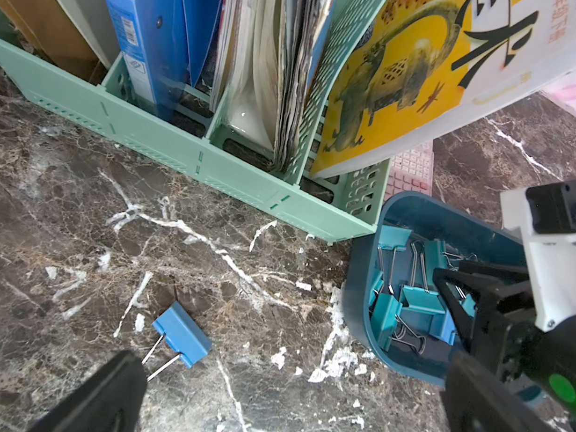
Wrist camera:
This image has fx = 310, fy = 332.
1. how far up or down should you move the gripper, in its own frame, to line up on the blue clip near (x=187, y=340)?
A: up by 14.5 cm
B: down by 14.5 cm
B
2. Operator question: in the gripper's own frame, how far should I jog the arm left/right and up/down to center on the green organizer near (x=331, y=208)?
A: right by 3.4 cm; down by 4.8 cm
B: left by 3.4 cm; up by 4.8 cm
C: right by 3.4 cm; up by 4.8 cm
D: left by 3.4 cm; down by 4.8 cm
A
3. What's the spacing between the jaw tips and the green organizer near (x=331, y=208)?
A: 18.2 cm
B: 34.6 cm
A
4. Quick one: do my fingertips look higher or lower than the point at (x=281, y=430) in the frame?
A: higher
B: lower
A
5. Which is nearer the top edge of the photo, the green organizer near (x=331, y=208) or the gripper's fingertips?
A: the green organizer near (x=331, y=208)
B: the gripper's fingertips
A
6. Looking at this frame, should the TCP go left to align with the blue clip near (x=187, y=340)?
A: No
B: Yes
B
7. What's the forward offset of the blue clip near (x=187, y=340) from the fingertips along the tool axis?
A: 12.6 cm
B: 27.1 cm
A
